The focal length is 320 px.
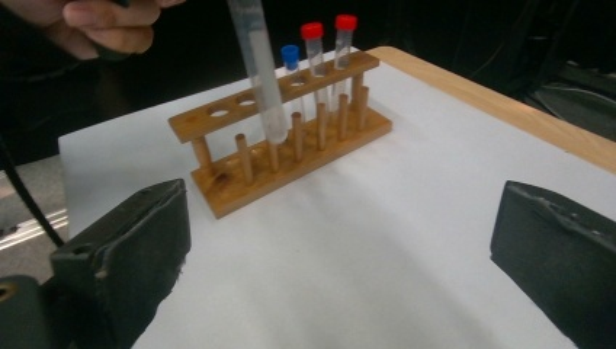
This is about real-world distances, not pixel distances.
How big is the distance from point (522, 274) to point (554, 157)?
14.14 inches

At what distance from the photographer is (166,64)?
3.664ft

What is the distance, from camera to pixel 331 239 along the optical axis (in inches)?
11.37

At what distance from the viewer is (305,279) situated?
0.260 meters

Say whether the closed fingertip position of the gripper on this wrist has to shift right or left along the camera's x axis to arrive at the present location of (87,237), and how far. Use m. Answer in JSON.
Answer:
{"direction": "left", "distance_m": 0.051}

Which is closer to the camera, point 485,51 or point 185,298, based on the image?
point 185,298

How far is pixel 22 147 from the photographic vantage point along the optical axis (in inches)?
46.35

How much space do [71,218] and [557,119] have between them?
61.6 cm

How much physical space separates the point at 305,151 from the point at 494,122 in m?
0.252

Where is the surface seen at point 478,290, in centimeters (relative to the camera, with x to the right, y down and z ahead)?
(13.5, 9.1, 24.6)

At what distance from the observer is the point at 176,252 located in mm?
81

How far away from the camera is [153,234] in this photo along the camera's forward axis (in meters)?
0.071

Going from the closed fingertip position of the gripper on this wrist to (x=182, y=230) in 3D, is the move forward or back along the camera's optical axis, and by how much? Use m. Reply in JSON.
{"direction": "back", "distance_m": 0.029}

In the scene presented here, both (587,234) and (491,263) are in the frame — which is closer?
(587,234)

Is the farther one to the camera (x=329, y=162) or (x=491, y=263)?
(x=329, y=162)

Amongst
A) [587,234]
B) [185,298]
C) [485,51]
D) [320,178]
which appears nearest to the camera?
[587,234]

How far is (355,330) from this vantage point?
22.9 cm

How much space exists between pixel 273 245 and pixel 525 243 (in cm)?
23.2

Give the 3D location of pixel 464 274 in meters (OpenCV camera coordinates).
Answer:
(0.128, 0.082, 0.257)

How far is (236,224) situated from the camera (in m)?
0.306

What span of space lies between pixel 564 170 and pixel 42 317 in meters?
0.429

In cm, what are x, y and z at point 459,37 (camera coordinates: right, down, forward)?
(67.6, -60.7, 139.2)

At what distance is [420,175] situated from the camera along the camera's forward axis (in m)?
0.343

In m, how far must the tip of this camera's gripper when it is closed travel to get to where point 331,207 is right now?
0.207

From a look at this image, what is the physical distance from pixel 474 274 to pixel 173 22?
114.0 cm

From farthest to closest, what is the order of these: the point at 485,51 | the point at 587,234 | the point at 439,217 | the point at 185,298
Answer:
the point at 485,51 → the point at 439,217 → the point at 185,298 → the point at 587,234

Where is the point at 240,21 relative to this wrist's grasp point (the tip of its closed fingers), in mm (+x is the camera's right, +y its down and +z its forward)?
(-44, -88, 54)
